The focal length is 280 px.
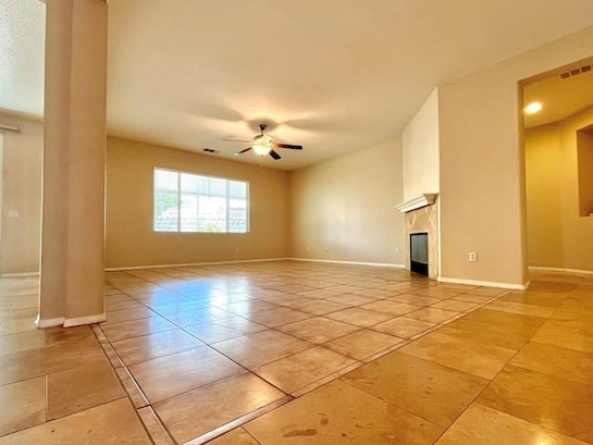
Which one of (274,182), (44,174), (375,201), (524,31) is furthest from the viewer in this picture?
(274,182)

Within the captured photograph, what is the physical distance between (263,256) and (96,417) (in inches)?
300

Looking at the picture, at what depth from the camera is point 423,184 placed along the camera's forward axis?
4631mm

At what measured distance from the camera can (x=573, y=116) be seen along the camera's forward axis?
4635mm

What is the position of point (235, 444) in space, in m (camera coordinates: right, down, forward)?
(-0.18, 0.69, 0.84)

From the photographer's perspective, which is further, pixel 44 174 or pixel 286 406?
pixel 44 174

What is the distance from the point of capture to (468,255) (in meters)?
3.70

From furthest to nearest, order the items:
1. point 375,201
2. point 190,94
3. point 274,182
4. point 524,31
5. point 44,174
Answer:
1. point 274,182
2. point 375,201
3. point 190,94
4. point 524,31
5. point 44,174

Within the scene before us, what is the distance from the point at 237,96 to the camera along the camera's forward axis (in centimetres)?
441

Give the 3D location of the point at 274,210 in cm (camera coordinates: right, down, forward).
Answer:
(-66, -36, 892)

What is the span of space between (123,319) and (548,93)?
6.10 meters

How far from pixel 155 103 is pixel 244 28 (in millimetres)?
2499

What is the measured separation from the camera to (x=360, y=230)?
22.9 ft

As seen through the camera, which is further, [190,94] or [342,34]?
[190,94]

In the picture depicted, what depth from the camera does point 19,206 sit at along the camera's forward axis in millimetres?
5233

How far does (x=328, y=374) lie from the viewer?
1.27 metres

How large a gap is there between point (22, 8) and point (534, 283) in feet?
22.1

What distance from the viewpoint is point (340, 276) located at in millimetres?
4790

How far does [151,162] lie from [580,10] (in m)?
7.49

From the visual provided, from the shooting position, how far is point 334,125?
18.3 ft

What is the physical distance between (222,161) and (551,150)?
738 centimetres

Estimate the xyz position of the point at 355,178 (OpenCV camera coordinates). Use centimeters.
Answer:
(157, -112, 721)

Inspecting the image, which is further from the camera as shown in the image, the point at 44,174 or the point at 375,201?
the point at 375,201
